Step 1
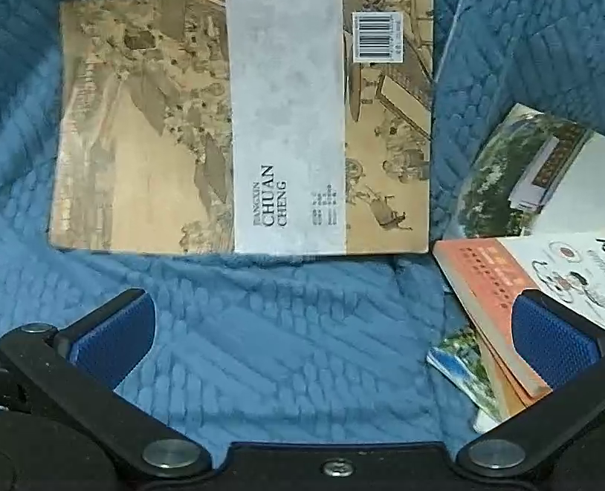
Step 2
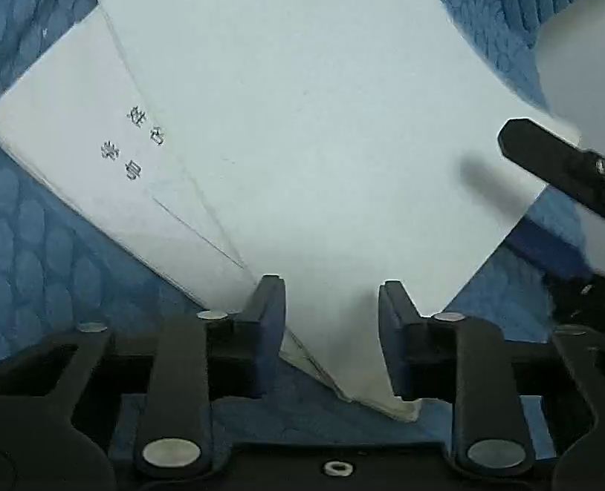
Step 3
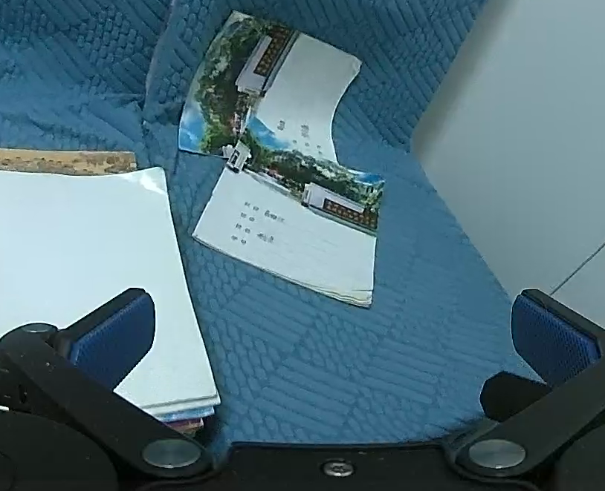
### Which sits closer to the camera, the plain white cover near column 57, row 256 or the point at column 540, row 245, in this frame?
plain white cover near column 57, row 256

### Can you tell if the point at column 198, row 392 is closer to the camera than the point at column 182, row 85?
Yes.

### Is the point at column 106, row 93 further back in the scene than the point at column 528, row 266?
No.

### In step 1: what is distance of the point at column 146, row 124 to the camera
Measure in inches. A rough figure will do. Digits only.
15

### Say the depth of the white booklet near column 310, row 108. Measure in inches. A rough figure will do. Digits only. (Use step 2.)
8

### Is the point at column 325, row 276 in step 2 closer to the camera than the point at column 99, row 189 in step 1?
Yes.

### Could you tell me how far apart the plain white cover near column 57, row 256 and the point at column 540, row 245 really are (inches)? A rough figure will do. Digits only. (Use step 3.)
23

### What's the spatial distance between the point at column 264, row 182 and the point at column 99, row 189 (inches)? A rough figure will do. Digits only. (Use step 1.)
5

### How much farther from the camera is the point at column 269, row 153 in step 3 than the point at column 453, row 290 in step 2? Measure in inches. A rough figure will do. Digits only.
15

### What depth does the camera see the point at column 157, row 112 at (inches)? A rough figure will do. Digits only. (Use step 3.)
22

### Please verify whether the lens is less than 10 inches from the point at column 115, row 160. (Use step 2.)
Yes.

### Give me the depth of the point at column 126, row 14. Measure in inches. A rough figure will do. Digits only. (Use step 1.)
14

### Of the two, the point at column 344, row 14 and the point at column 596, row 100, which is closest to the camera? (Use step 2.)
point at column 344, row 14

